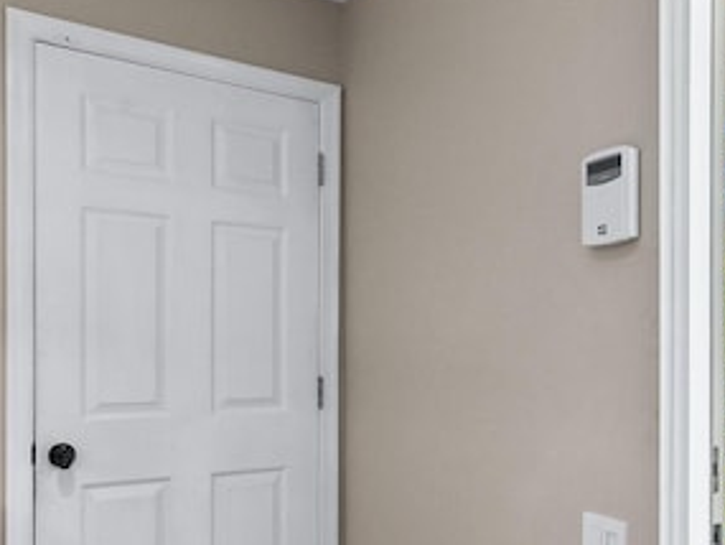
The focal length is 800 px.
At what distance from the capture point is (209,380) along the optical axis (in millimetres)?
2513

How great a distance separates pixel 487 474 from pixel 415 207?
80cm

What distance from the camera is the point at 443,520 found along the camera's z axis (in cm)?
212

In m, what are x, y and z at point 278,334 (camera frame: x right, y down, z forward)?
(-0.26, 0.21, 2.63)

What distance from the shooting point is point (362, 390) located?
2579 mm

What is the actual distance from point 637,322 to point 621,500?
36 centimetres

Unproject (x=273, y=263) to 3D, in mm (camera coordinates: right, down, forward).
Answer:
(-271, -19, 2643)

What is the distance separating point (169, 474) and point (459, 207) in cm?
117

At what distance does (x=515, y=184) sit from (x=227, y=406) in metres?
1.17

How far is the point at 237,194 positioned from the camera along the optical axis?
261cm

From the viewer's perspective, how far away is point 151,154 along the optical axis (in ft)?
8.21

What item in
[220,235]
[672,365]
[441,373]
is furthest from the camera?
[220,235]

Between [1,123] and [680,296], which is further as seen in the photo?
[1,123]

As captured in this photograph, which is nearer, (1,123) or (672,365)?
(672,365)

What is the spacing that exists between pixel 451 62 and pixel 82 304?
3.98ft

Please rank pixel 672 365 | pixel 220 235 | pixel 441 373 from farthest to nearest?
pixel 220 235
pixel 441 373
pixel 672 365

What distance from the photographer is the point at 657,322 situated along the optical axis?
147 cm

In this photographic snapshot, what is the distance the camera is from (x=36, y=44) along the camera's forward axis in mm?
2395

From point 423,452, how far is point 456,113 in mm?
929

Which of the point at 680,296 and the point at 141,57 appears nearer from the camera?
the point at 680,296

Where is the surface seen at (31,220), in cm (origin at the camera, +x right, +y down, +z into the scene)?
(-87, -13, 233)

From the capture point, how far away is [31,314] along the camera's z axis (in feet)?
7.55

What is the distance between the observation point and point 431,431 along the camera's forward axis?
7.22 ft
